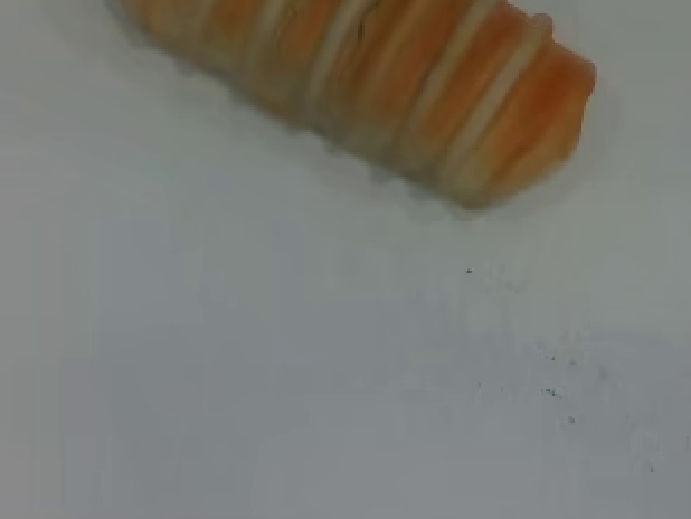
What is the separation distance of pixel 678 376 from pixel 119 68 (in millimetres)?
172

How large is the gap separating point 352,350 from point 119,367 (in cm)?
5.8

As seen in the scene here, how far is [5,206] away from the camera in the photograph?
14.30 inches

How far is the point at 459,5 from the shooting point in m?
0.345

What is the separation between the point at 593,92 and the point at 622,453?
103 millimetres

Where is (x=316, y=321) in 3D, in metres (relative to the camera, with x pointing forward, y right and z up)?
(0.359, -0.008, -0.016)

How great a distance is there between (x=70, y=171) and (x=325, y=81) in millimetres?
74

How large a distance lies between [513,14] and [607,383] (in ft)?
0.328

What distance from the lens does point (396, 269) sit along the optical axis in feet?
1.197

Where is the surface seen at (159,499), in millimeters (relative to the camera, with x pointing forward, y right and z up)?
(343, -45, -59)

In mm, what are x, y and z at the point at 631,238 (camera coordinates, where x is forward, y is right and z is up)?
(371, 78, 6)

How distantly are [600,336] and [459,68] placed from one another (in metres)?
0.082

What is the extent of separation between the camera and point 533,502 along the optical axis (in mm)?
347

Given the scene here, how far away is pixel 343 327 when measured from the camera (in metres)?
0.359

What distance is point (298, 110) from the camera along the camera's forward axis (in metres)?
0.360

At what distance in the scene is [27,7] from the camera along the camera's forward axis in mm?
380

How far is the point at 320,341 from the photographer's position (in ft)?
1.174

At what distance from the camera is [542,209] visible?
0.372m
